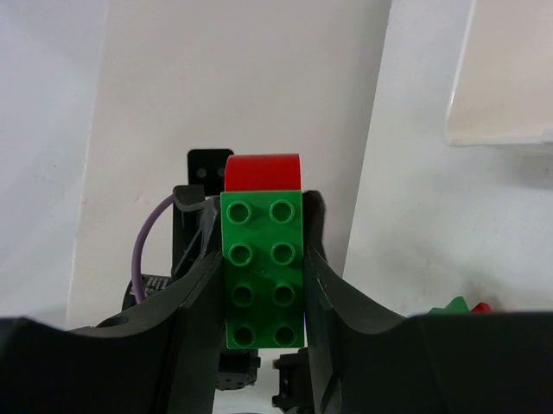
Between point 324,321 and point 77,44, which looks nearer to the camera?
point 324,321

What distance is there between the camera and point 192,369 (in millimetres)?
83

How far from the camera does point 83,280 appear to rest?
0.708 metres

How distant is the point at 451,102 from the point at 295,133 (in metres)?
0.485

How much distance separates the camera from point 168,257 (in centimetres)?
71.7

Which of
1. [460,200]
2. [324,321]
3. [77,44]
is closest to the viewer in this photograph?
[324,321]

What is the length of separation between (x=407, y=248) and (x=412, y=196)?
75mm

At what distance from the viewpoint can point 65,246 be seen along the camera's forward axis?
720 mm

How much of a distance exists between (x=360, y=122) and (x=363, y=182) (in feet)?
0.506

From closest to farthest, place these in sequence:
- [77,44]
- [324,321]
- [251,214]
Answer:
[324,321], [251,214], [77,44]

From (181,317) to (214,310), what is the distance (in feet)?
0.116

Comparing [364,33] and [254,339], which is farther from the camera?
[364,33]

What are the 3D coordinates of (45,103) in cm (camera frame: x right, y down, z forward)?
(-47.0, -21.5, 68.2)

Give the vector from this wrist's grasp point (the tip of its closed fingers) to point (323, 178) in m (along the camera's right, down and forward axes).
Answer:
(0.105, -0.089, 0.606)

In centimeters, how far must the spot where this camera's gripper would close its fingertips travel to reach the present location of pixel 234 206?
3.1

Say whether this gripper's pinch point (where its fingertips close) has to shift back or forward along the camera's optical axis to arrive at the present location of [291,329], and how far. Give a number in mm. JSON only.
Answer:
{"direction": "back", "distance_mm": 22}

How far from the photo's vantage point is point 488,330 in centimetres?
3.3

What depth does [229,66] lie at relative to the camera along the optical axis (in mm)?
699

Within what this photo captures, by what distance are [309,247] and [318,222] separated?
24 mm

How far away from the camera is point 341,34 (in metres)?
0.721

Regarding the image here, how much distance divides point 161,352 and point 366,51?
79.4 cm

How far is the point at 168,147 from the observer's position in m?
0.701

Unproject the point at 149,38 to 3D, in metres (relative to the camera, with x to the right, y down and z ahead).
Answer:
(-0.255, -0.340, 0.672)

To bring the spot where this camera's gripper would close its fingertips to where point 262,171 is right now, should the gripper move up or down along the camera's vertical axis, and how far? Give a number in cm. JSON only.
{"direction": "up", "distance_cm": 3.5}

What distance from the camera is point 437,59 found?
46.8 centimetres

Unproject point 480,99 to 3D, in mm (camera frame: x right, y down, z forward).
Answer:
(159, -86, 265)

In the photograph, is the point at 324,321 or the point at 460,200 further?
the point at 460,200
